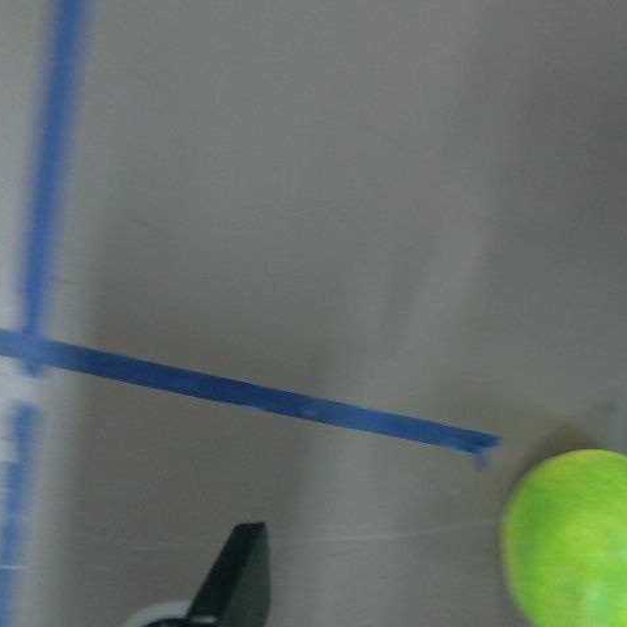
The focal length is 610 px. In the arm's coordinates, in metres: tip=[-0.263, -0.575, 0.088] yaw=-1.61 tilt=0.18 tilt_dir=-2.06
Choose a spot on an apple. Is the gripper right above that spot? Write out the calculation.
Apple: pixel (574, 512)
Spot straight below the gripper: (397, 414)
Gap right in the picture ≈ 0.062 m
Gap up in the picture ≈ -0.031 m
Picture right, in the arm's axes = (cos(yaw), sin(yaw)) = (cos(-1.61), sin(-1.61)) = (-0.039, -0.999)
Picture up, in the arm's axes = (-sin(yaw), cos(yaw)) = (0.999, -0.039)
Move = gap right * picture right + gap up * picture up = 0.062 * (-0.039, -0.999) + (-0.031) * (0.999, -0.039) = (-0.033, -0.061) m
Target = tip + move = (-0.263, -0.575) + (-0.033, -0.061) = (-0.296, -0.636) m
Distance to move = sqrt((-0.033)^2 + (-0.061)^2) = 0.069 m
Lined up (within 0.02 m)? 0.069 >= 0.02, so no
